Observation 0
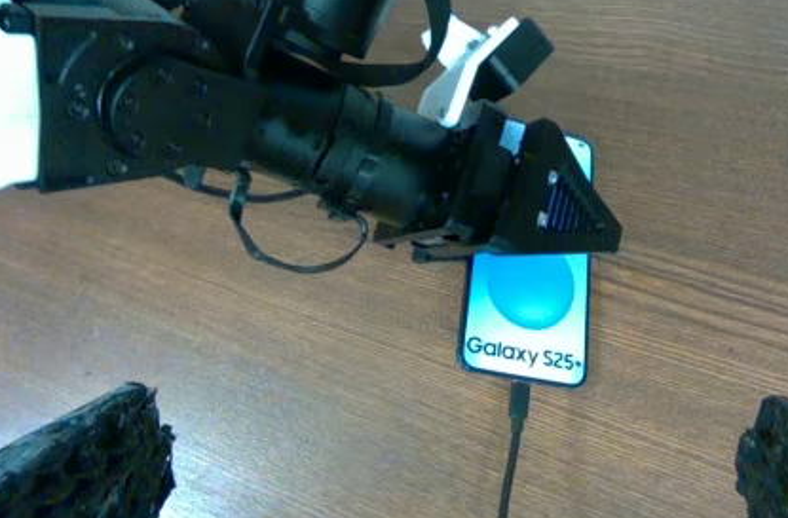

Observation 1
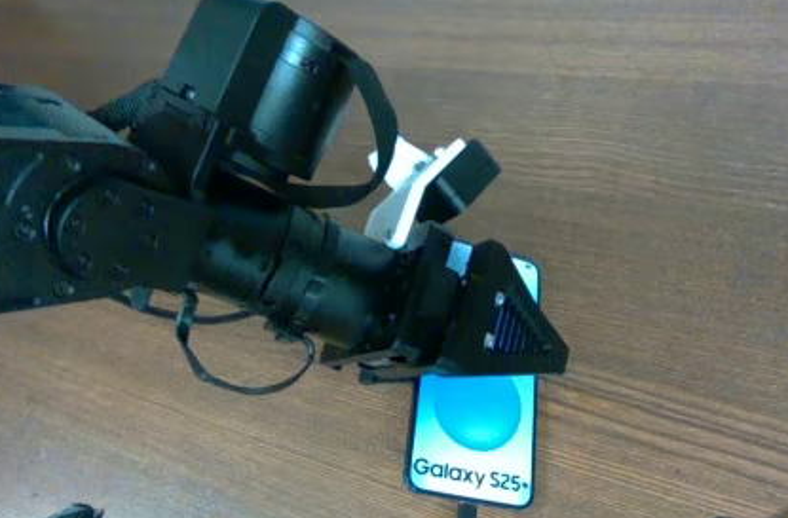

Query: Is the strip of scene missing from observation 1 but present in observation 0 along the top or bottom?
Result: bottom
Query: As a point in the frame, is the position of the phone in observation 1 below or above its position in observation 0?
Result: below
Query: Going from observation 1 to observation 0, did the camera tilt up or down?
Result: down
